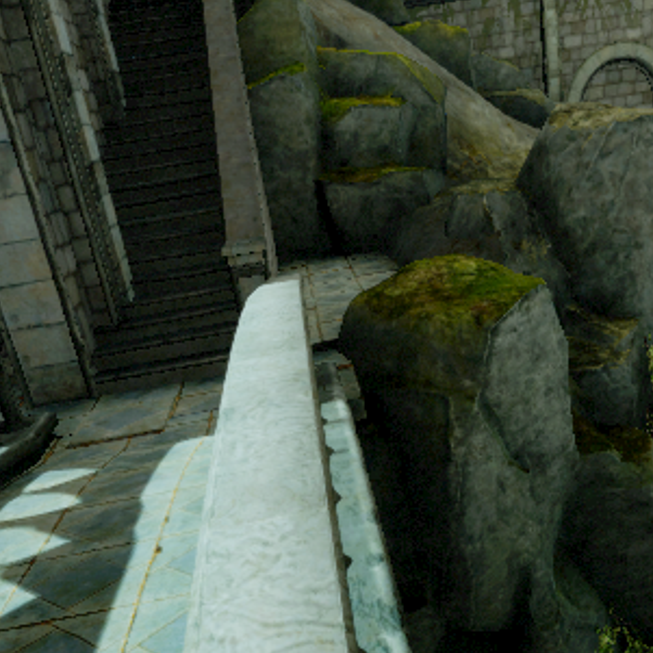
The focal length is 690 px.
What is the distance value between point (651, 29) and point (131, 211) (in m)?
20.8

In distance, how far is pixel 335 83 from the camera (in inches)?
588

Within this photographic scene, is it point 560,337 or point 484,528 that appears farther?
point 560,337

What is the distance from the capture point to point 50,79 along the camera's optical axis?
8.62 m

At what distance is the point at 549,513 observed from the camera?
26.4 ft

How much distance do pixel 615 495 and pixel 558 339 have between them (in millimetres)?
2176

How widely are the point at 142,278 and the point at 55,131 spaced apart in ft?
7.01

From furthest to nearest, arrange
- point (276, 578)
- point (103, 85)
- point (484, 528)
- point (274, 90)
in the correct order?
point (274, 90) > point (103, 85) > point (484, 528) > point (276, 578)

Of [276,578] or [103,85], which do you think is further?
[103,85]

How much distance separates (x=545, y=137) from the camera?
10620mm

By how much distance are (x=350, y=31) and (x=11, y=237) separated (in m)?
11.0

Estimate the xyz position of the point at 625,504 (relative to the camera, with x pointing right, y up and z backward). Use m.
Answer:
(3.80, -2.27, -8.48)

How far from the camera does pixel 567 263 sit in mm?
10394

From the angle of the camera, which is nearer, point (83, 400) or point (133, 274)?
point (83, 400)

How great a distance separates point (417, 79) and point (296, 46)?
267cm

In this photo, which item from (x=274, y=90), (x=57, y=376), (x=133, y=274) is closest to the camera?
(x=57, y=376)

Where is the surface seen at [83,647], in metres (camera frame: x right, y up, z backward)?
(-1.29, -1.73, -3.70)

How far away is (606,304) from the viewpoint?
10.2 meters

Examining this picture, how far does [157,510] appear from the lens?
512cm

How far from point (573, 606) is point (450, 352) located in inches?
147

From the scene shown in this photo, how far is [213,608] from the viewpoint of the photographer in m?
1.59

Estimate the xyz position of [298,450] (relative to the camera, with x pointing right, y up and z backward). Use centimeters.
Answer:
(-8, -40, -219)

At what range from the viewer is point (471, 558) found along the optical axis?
7282 mm
